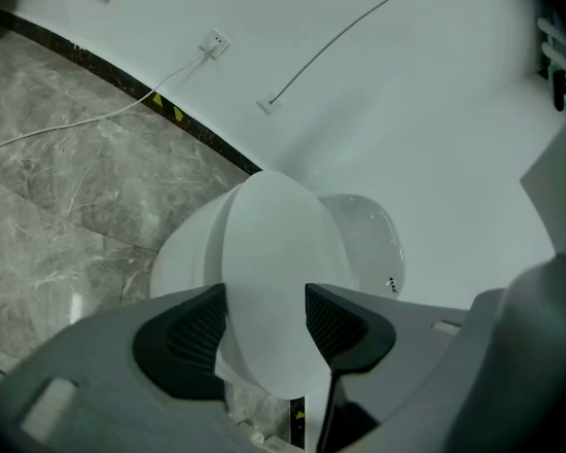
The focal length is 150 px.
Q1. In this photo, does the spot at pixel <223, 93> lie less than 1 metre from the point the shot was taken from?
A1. yes

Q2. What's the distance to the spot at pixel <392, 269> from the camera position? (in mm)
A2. 444 millimetres

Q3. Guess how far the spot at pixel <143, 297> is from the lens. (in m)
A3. 0.338 metres

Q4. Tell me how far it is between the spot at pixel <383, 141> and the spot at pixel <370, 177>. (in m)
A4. 0.281 metres

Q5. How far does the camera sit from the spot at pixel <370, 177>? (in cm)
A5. 84.2 centimetres

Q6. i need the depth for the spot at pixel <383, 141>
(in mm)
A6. 833 millimetres

